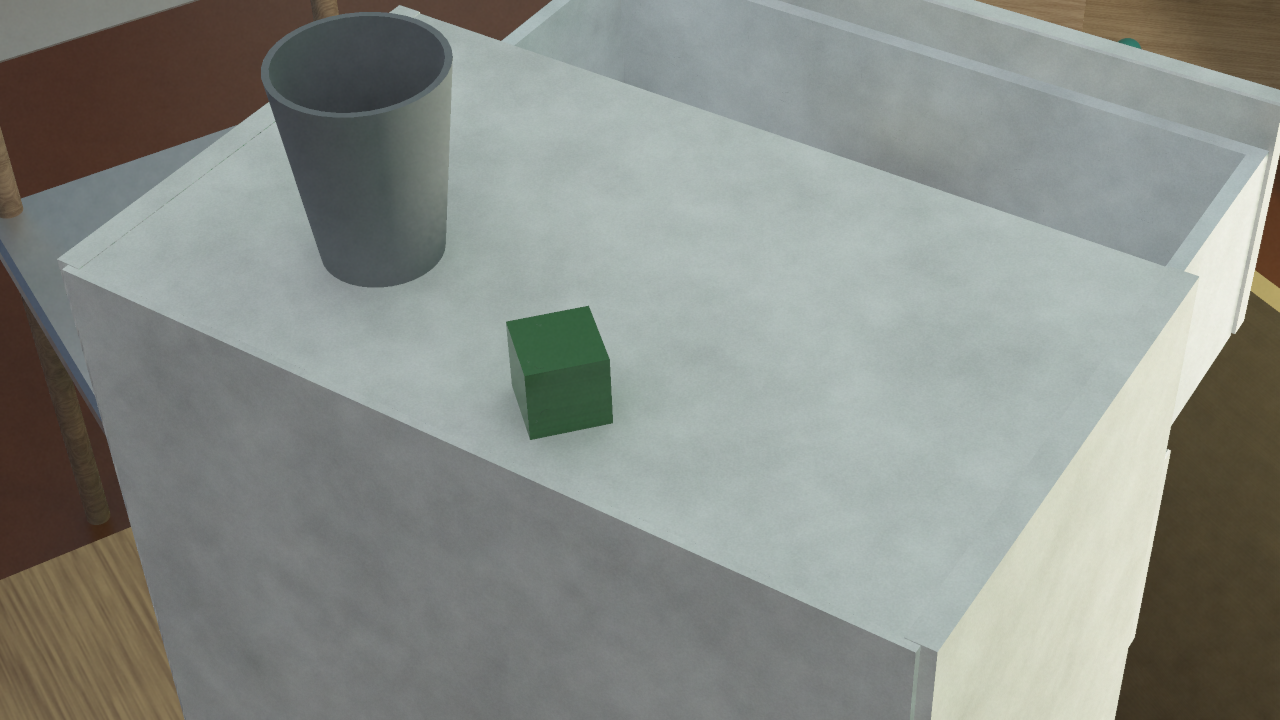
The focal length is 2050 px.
Comparing the cup located at [367, 156] with the point at [50, 21], the nearer to the camera is the cup located at [367, 156].
The camera depth at the cube located at [560, 372] is 0.735 metres.
Subtracting the depth of the point at [405, 361] from that of the point at [1168, 167] gives 0.180 metres.
Relative to the camera, the point at [114, 196] sits at a depth of 2.179 metres.
